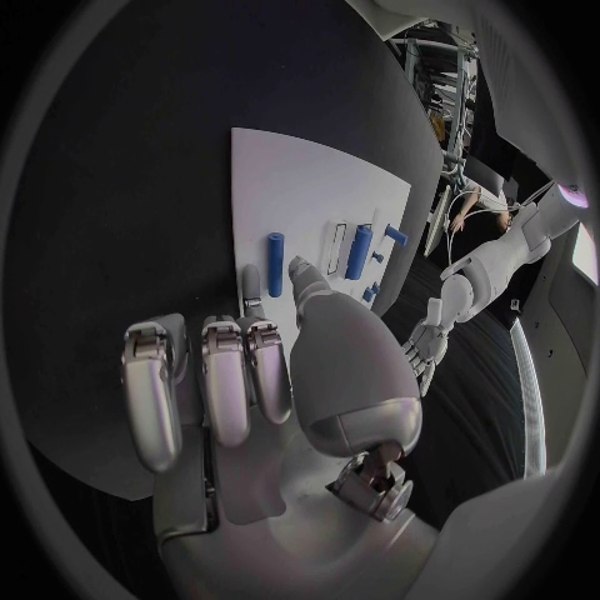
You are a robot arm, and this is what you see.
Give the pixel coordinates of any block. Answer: [359, 250]
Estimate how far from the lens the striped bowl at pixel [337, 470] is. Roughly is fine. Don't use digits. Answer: not in the image
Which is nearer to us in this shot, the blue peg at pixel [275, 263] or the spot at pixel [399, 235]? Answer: the blue peg at pixel [275, 263]
